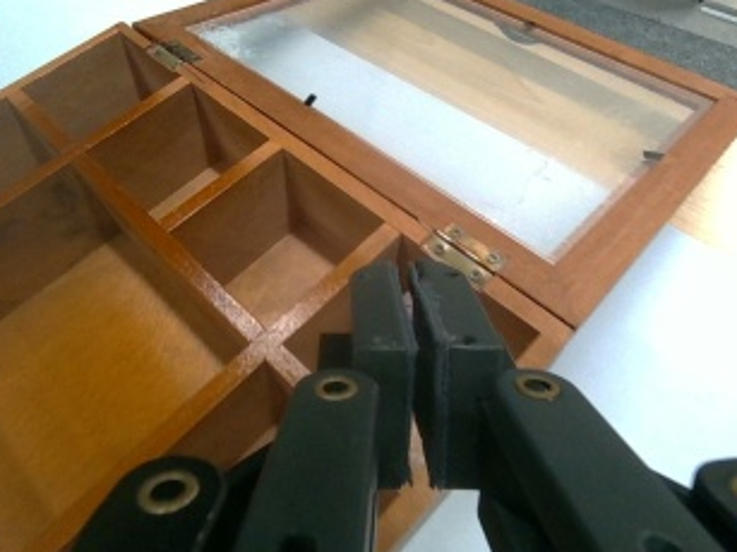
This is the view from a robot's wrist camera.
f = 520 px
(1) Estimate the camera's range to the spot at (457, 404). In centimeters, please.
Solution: Around 7.6 cm.
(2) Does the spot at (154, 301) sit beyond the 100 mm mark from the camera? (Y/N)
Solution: Y.
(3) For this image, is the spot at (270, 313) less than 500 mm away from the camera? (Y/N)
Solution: Y.
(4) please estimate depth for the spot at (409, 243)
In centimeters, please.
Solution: Around 18.1 cm.
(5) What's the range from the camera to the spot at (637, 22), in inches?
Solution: Around 52.9 in.
